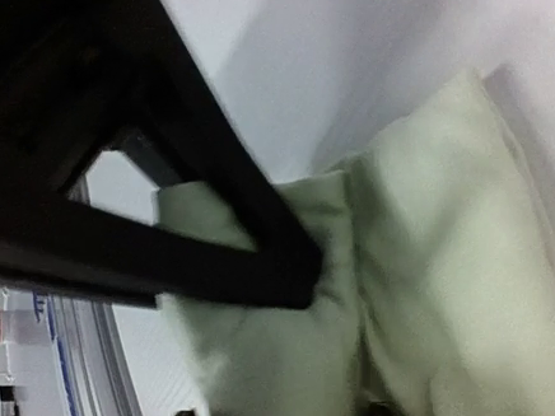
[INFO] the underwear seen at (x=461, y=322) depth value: 7.6 cm
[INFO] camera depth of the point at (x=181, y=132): 9.4 cm
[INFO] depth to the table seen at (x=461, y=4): 9.2 cm
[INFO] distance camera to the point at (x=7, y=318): 65.8 cm
